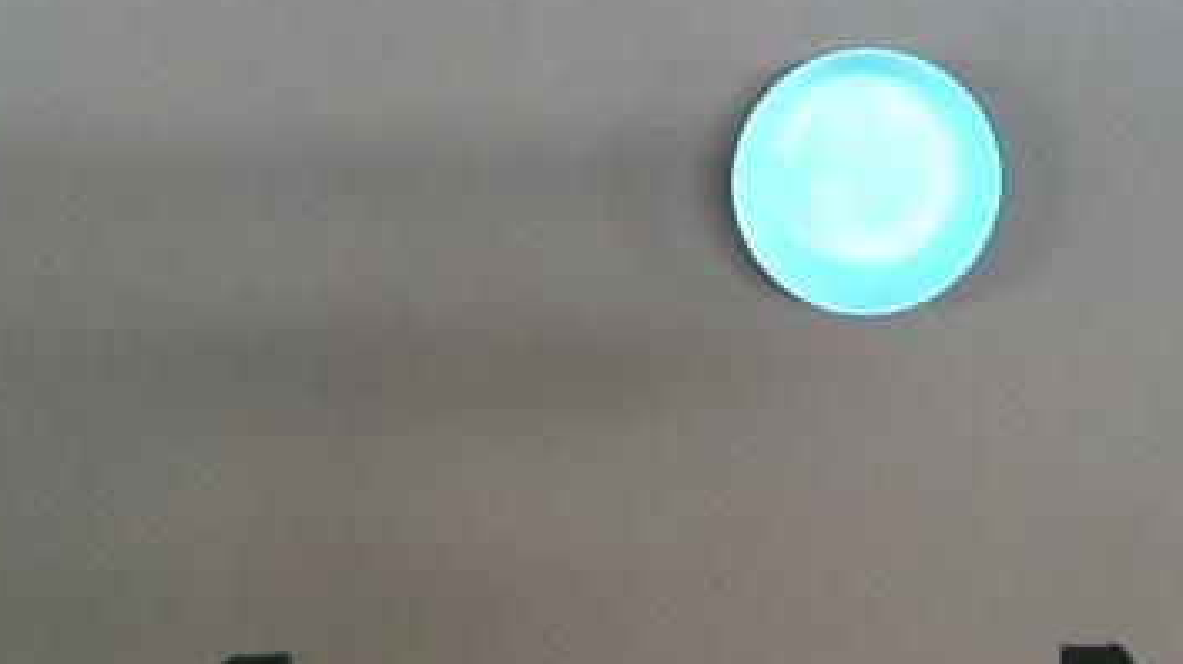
Operator: the blue bowl how wide
Answer in a sentence.
Robot: Measured across, the blue bowl comes to 5.0 inches.
